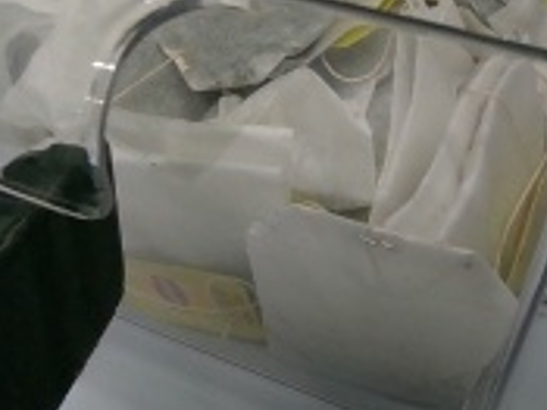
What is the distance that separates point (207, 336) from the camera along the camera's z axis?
14.8cm

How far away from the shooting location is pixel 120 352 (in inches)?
6.34

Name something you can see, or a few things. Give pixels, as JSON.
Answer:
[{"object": "tea bags", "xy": [357, 292]}]

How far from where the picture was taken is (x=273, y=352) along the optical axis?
136mm

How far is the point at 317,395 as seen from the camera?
146 mm
